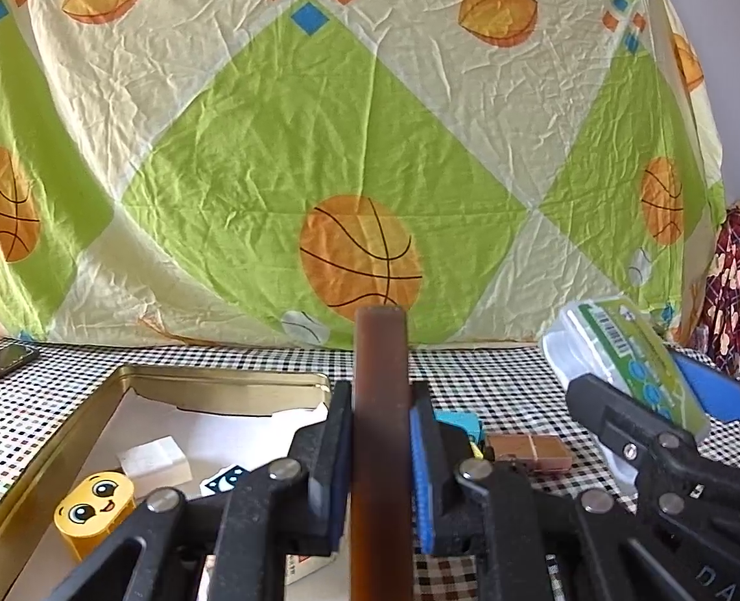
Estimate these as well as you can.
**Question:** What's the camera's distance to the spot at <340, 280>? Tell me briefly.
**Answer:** Roughly 47.6 centimeters.

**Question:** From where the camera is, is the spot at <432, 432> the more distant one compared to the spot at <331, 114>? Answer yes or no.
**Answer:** No

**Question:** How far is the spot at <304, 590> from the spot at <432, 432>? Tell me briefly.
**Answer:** Around 14.8 centimeters, point to point.

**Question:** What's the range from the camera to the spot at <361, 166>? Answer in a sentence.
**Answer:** The spot at <361, 166> sits about 45.0 centimeters away.

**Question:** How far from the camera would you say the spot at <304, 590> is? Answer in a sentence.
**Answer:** Its depth is about 16.5 centimeters.

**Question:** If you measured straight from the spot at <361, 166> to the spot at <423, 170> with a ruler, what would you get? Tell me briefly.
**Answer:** Roughly 7.7 centimeters.

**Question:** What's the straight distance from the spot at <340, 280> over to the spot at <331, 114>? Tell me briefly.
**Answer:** ~20.0 centimeters

